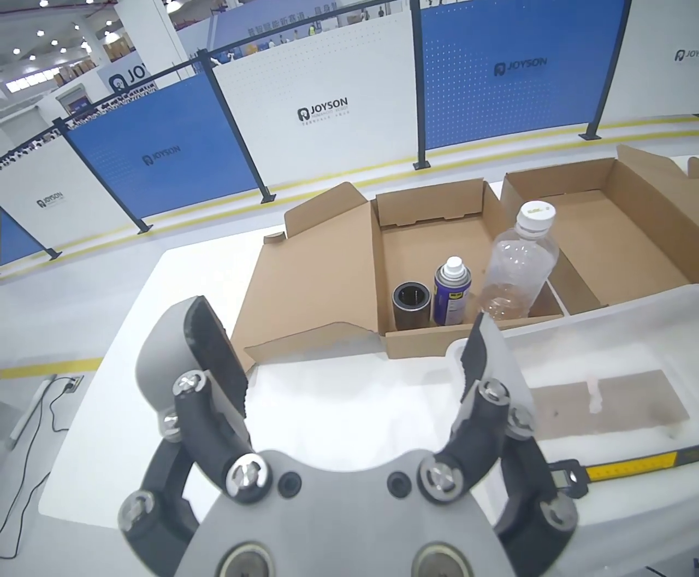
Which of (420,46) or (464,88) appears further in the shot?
(464,88)

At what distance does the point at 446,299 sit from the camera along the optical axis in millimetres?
331

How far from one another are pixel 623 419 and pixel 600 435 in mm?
35

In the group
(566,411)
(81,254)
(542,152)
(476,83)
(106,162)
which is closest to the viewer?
(566,411)

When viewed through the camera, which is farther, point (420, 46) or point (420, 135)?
point (420, 135)

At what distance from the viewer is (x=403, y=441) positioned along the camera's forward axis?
307 millimetres

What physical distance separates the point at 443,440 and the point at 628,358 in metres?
0.259

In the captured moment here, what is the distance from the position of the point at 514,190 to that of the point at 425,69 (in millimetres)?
2055

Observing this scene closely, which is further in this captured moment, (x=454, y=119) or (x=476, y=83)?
(x=454, y=119)

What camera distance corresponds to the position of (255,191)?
2.598 m

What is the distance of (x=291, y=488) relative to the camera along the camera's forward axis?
62mm

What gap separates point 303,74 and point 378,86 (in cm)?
55.8

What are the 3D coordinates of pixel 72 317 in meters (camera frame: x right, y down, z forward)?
(-2.268, 0.142, 2.036)

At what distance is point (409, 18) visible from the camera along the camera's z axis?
1.607 m

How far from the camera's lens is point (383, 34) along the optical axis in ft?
5.505

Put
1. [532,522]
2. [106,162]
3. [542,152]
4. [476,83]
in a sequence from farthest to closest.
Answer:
[106,162] → [542,152] → [476,83] → [532,522]

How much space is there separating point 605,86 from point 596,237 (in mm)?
2665

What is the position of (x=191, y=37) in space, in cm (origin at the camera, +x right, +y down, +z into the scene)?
(-146.7, -250.9, 229.0)

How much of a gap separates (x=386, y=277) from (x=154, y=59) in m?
3.719

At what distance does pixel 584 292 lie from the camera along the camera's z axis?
1.035 feet

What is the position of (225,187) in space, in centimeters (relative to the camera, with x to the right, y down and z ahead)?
(-117.2, -110.7, 251.4)

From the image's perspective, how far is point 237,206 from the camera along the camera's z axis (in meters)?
2.580

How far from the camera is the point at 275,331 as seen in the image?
1.391 ft
